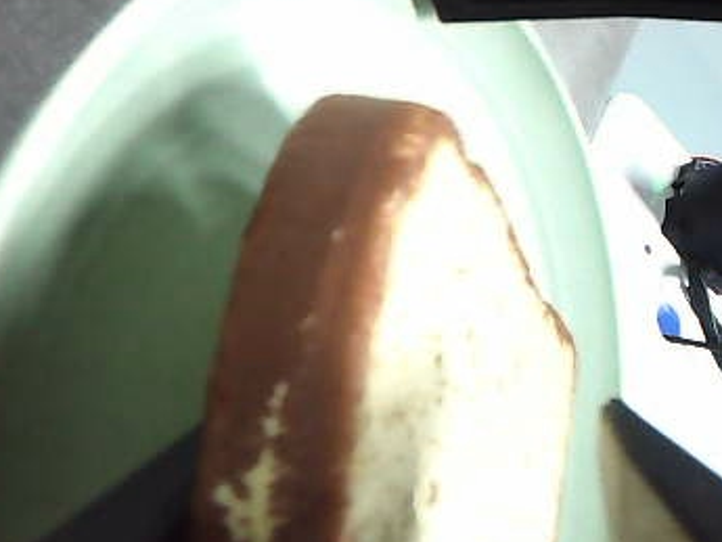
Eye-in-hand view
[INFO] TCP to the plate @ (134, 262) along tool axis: 2 centimeters
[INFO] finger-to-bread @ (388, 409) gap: 3 centimeters
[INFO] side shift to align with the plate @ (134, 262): left 4 centimeters
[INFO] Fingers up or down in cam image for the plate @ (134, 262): up
